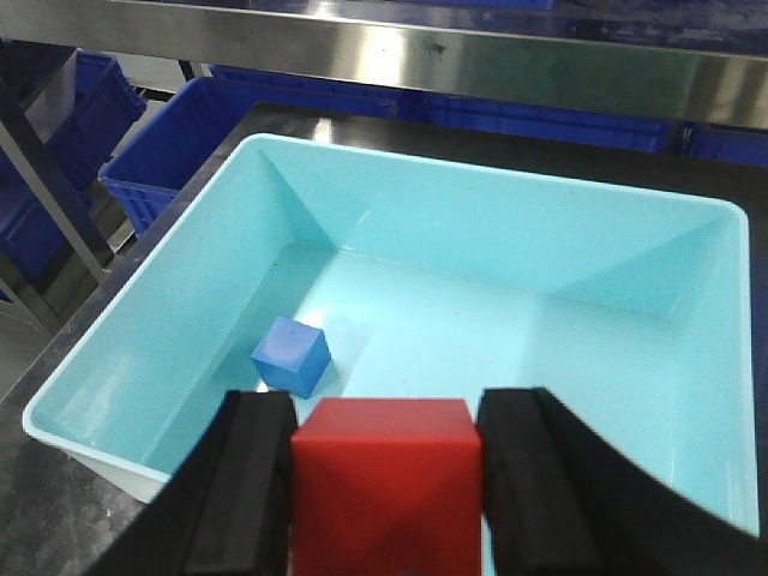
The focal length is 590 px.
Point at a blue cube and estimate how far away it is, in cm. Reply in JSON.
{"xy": [292, 357], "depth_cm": 36.5}
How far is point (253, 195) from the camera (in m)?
0.42
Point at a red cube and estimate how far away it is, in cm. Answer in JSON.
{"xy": [387, 493], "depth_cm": 10.3}
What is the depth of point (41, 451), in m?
0.38
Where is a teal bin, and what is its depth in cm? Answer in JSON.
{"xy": [155, 361], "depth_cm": 35.4}
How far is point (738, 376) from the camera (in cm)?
27.4
